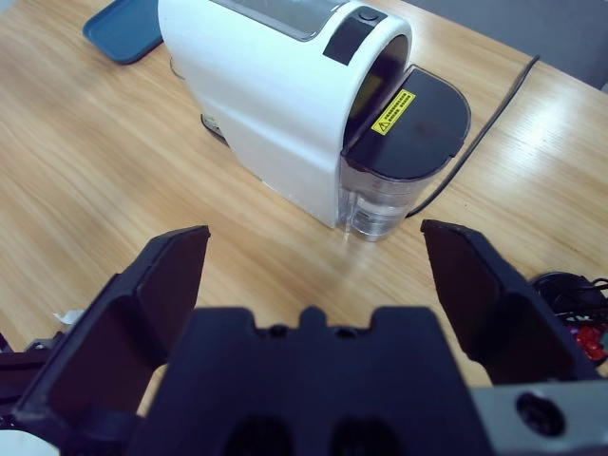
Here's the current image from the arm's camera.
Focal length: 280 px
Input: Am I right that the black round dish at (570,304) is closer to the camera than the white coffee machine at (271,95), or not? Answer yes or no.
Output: no
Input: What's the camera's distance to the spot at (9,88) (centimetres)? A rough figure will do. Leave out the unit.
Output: 51
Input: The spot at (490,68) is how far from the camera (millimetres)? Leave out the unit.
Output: 437
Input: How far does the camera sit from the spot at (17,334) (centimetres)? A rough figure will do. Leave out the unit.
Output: 36
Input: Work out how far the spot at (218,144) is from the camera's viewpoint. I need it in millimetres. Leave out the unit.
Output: 433
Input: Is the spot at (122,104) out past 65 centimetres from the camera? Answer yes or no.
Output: no
